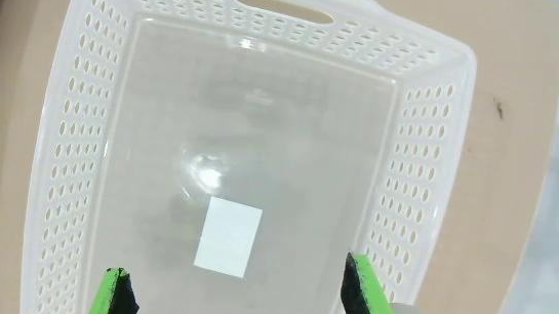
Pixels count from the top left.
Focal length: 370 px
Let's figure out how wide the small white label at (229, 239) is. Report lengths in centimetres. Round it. 4 cm.
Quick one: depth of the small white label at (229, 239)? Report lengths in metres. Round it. 0.25 m.
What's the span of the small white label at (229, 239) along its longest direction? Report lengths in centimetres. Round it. 5 cm.
